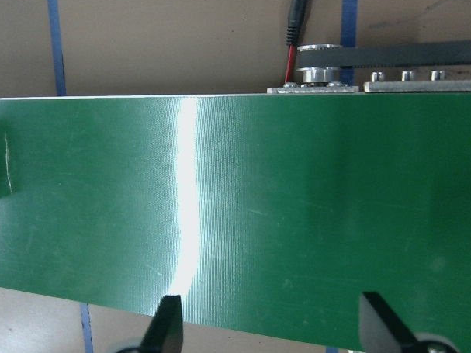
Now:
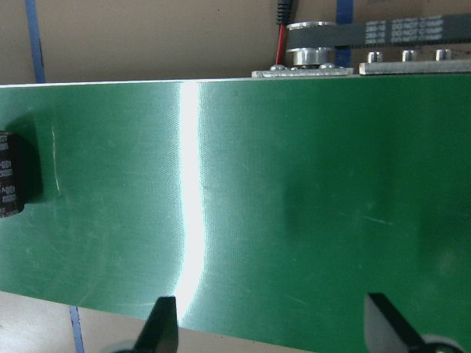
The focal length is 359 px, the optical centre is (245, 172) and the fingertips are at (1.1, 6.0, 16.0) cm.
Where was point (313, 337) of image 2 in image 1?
[312, 331]
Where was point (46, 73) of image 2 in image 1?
[66, 86]
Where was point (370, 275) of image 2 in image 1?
[367, 272]
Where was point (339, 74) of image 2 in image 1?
[346, 91]
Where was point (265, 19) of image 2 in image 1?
[275, 40]
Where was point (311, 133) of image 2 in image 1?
[319, 143]
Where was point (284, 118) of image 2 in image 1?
[293, 129]
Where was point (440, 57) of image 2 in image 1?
[435, 77]
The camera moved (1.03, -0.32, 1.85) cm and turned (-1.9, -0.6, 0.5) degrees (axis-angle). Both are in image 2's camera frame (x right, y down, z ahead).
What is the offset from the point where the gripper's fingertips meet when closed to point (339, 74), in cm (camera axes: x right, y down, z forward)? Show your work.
Same point in image 1: (346, 91)
Lens distortion: small
Corrected for the turn = (346, 91) rotated by (1.9, 0.6, -0.5) degrees = (350, 77)
Disparity in x = 350 − 339 = 11 px
Pixels from centre = 350 − 245 = 105 px
Depth = (focal length × move right − pixels from centre × move ahead) / disparity = (359 × 1.03 − 105 × 1.85) / 11 = (369.77 − 194.25) / 11 = 175.52 / 11 = 16.0 cm
Right of the camera = (x − centre x) × depth / focal length = (339 − 245) × 16.0 / 359 = 4.2 cm
Down from the camera = (y − centre y) × depth / focal length = (74 − 172) × 16.0 / 359 = -4.4 cm
From the fingertips = (right, down, depth) − fingertips = (4.2, -4.4, 16.0) − (1.1, 6.0, 16.0) = (3.1, -10.4, 0.0) cm
Between the fingers? no
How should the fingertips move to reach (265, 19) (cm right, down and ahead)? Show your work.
Same point in image 1: (275, 40)
Lens distortion: small
Corrected for the turn = (275, 40) rotated by (1.9, 0.6, -0.5) degrees = (278, 26)
Disparity in x = 278 − 265 = 13 px
Pixels from centre = 278 − 245 = 33 px
Depth = (focal length × move right − pixels from centre × move ahead) / disparity = (359 × 1.03 − 33 × 1.85) / 13 = (369.77 − 61.05) / 13 = 308.72 / 13 = 23.7 cm
Right of the camera = (x − centre x) × depth / focal length = (265 − 245) × 23.7 / 359 = 1.3 cm
Down from the camera = (y − centre y) × depth / focal length = (19 − 172) × 23.7 / 359 = -10.1 cm
From the fingertips = (right, down, depth) − fingertips = (1.3, -10.1, 23.7) − (1.1, 6.0, 16.0) = (0.2, -16.1, 7.7) cm
Between the fingers? no
